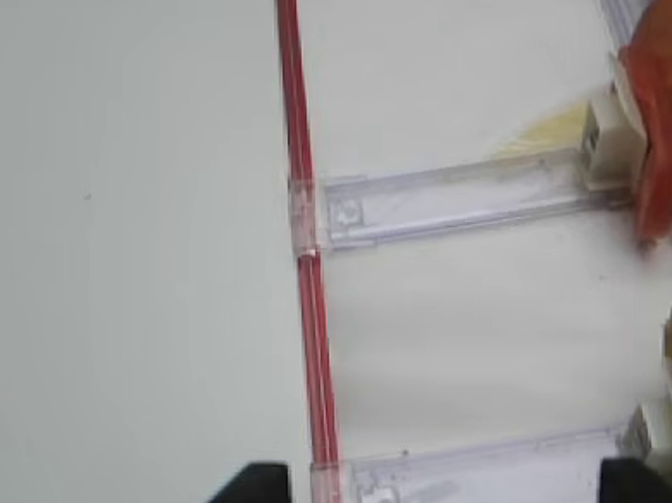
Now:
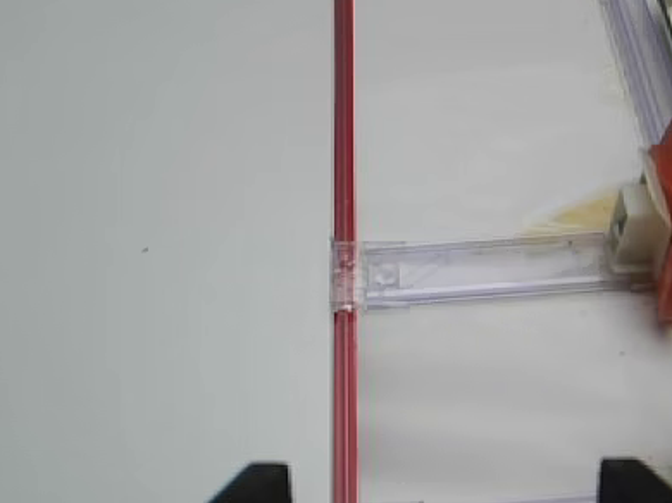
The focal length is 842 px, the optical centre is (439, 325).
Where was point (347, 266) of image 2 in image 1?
[307, 206]
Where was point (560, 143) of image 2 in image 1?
[524, 51]
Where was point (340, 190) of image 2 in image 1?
[291, 122]
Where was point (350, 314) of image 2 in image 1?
[315, 258]
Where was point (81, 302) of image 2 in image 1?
[28, 268]
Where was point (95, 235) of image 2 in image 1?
[35, 193]
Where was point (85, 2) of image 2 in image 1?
out of view
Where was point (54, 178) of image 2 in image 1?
out of view
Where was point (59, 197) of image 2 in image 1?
out of view
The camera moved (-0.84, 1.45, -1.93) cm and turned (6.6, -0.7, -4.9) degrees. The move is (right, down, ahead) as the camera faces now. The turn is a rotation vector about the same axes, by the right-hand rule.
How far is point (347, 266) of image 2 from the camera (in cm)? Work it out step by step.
Match in image 1: (307, 206)
Lens distortion: small
With the camera's turn undone = (307, 206) rotated by (-6.6, 0.7, 4.9) degrees = (325, 294)
Shift in y = 294 - 266 = 28 px
Pixels from centre = 294 - 325 = -31 px
Depth = (focal length · move down - pixels from centre · move ahead) / shift = (842 · 1.45 - (-31) · (-1.93)) / 28 = (1220.9 - 59.83) / 28 = 1161.07 / 28 = 41.5 cm
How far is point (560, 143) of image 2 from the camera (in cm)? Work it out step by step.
Match in image 1: (524, 51)
Lens distortion: small
With the camera's turn undone = (524, 51) rotated by (-6.6, 0.7, 4.9) degrees = (550, 163)
Shift in y = 163 - 143 = 20 px
Pixels from centre = 163 - 325 = -162 px
Depth = (focal length · move down - pixels from centre · move ahead) / shift = (842 · 1.45 - (-162) · (-1.93)) / 20 = (1220.9 - 312.66) / 20 = 908.24 / 20 = 45.4 cm
